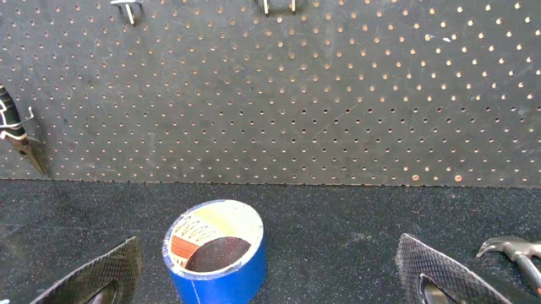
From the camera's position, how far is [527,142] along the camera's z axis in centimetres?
32.1

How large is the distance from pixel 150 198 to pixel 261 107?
0.196 metres

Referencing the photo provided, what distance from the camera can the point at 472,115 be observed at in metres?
0.315

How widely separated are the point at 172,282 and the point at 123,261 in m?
0.202

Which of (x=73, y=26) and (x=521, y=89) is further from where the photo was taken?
(x=73, y=26)

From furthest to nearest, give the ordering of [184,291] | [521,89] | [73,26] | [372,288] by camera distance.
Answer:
[73,26], [521,89], [372,288], [184,291]

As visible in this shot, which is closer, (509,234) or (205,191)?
(509,234)

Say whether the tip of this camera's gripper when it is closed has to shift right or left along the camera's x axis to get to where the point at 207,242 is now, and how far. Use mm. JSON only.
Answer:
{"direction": "left", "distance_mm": 65}

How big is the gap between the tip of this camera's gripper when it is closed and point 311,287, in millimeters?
178

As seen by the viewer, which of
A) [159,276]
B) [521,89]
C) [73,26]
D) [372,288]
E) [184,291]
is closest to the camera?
[184,291]

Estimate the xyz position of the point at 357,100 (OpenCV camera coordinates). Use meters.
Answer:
(0.103, -0.063, 0.324)

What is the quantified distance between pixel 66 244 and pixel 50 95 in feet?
0.659

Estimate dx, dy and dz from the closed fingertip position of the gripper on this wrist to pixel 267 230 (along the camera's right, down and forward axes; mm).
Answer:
(-2, 55, 214)

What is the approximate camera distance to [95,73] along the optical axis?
0.348m

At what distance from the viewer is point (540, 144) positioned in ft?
1.052

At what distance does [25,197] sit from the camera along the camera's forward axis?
0.397 metres

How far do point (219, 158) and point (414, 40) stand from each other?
270 mm

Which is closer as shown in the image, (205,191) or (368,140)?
(368,140)

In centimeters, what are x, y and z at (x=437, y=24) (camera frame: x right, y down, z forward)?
(17.2, -13.3, 28.0)

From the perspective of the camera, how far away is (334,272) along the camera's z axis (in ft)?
0.854

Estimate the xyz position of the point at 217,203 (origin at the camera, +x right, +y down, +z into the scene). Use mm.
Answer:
(-49, 47, 266)

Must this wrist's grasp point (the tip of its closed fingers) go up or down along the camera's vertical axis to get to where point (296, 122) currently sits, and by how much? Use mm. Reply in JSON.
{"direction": "up", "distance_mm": 70}

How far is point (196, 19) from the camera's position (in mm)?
307

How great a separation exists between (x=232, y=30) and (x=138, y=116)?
17.0 cm

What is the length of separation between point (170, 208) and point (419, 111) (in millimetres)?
327

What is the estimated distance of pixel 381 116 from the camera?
329 millimetres

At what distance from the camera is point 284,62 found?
31.5 cm
